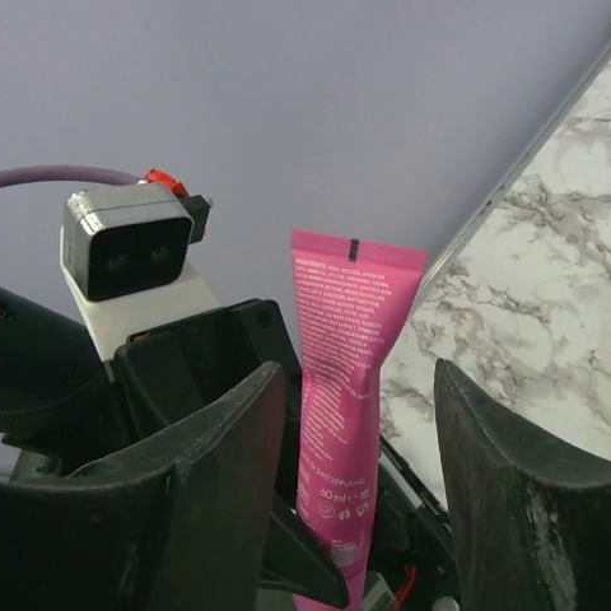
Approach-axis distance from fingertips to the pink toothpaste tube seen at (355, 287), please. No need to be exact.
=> 24 millimeters
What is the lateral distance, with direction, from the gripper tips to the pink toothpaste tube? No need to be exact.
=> left: 1 millimeter
